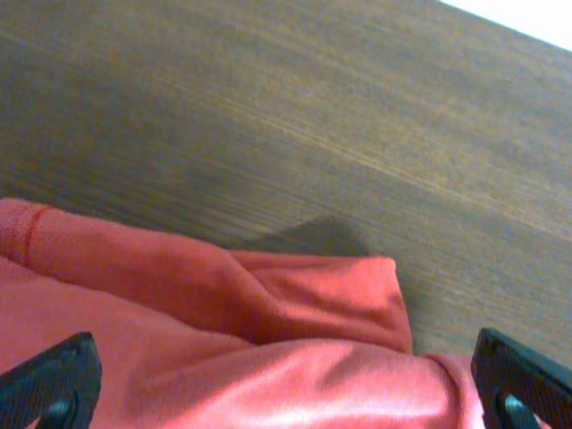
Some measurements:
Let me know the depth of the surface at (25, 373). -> Approximately 7 cm.
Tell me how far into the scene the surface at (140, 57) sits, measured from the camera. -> Approximately 22 cm.
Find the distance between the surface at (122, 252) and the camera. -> Approximately 17 cm.
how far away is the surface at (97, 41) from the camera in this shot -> Approximately 22 cm.
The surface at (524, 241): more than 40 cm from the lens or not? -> No.
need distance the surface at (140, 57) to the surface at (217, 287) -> Approximately 14 cm.
